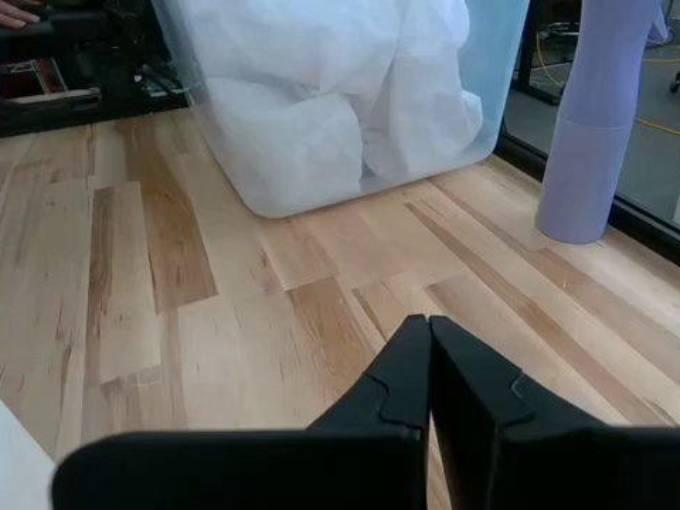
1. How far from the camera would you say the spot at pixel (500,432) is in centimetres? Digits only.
5.7
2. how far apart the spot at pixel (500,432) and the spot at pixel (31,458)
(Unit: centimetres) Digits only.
22.0
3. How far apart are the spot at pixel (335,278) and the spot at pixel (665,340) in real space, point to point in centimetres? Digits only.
22.7
